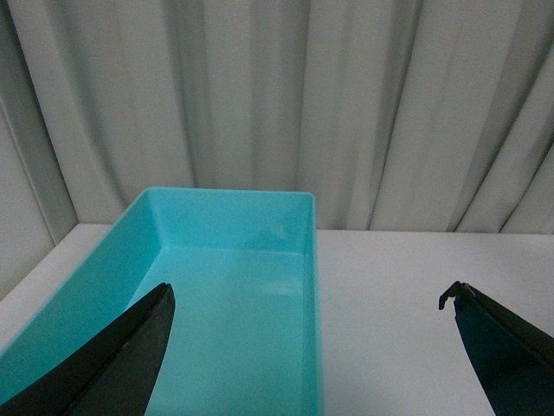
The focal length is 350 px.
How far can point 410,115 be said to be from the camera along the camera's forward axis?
1.491 ft

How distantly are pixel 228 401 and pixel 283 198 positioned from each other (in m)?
0.258

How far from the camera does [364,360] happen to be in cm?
37.4

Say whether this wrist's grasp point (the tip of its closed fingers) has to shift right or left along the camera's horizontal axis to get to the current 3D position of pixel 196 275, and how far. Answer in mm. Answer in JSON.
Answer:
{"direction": "left", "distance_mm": 121}

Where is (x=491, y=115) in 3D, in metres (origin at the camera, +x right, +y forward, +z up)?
(0.291, 0.465, 0.132)

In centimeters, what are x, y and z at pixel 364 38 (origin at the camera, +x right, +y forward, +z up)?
(10.6, 41.1, 20.9)

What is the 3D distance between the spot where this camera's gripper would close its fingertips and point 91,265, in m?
0.336

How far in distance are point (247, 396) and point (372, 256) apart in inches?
11.18

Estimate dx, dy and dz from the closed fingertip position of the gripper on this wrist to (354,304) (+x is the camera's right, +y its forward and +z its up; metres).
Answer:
(0.091, 0.343, -0.097)

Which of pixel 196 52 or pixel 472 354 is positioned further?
pixel 196 52

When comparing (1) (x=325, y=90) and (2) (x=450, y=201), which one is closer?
(1) (x=325, y=90)

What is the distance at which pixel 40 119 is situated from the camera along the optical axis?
49.1 cm

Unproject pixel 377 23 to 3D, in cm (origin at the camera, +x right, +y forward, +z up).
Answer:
(11.9, 40.3, 22.2)

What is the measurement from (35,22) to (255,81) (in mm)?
272

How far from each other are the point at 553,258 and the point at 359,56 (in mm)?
430

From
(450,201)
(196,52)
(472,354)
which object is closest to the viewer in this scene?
(472,354)

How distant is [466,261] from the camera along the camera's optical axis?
522mm

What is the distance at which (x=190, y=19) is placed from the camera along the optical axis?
1.378 ft

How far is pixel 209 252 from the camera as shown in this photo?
52.8cm

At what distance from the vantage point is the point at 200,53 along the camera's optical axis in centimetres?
44.0

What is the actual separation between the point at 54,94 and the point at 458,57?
52.0 centimetres

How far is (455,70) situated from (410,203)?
0.668ft

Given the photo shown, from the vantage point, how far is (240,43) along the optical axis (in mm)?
421

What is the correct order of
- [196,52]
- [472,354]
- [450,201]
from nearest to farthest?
[472,354]
[196,52]
[450,201]

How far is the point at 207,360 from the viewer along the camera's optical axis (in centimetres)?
37.0

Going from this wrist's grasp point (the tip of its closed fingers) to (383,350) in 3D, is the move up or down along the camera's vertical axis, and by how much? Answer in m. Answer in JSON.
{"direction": "down", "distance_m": 0.133}

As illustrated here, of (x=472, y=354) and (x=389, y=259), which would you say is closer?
(x=472, y=354)
